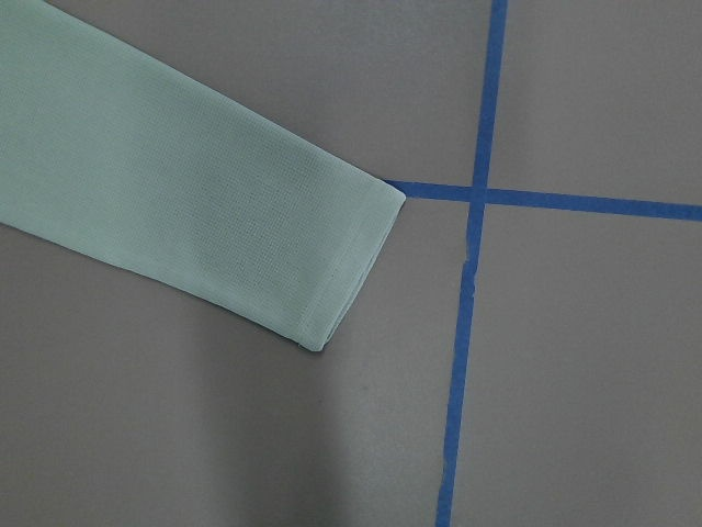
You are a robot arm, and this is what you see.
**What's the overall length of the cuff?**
Approximately 12.4 centimeters.

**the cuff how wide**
Approximately 2.5 centimeters.

